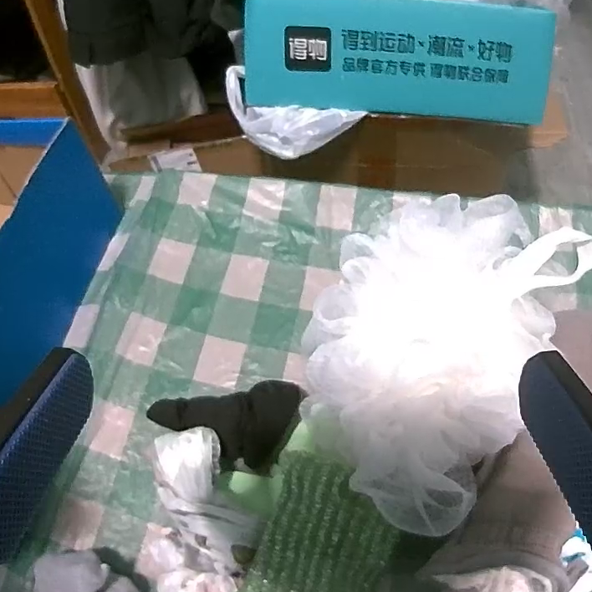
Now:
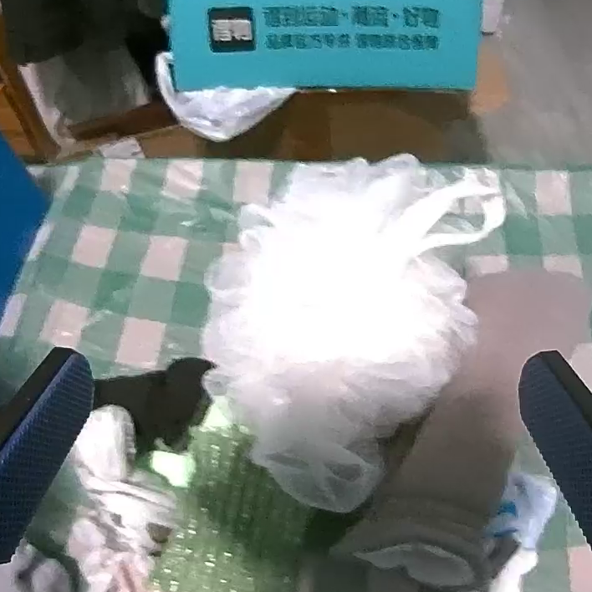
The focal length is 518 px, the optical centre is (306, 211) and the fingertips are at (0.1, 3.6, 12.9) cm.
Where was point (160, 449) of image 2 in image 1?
[240, 470]
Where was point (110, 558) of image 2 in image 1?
[191, 579]
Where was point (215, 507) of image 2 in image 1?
[304, 530]
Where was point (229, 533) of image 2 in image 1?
[317, 555]
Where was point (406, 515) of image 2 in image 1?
[489, 539]
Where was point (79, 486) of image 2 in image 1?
[158, 505]
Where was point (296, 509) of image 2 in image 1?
[384, 533]
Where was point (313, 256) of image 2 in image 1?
[423, 291]
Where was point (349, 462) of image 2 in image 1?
[448, 490]
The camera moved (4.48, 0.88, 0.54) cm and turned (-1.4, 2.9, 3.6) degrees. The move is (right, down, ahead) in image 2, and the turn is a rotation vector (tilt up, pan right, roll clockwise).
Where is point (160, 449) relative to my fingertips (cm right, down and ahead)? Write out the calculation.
Same point in image 1: (240, 470)
Lens distortion: too large to triangulate
Depth ≈ 29.1 cm
Right of the camera ≈ -9.2 cm
Down from the camera ≈ 14.9 cm
From the fingertips = (right, down, depth) - fingertips = (-9.2, 14.9, 29.1) - (0.1, 3.6, 12.9) = (-9.3, 11.3, 16.2) cm
Would closing now pinch that exact spot? no
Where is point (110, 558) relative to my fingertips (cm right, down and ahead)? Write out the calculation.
Same point in image 1: (191, 579)
Lens distortion: too large to triangulate
Depth ≈ 21.9 cm
Right of the camera ≈ -10.6 cm
Down from the camera ≈ 18.9 cm
From the fingertips = (right, down, depth) - fingertips = (-10.6, 18.9, 21.9) - (0.1, 3.6, 12.9) = (-10.7, 15.3, 9.0) cm
Would closing now pinch that exact spot? no
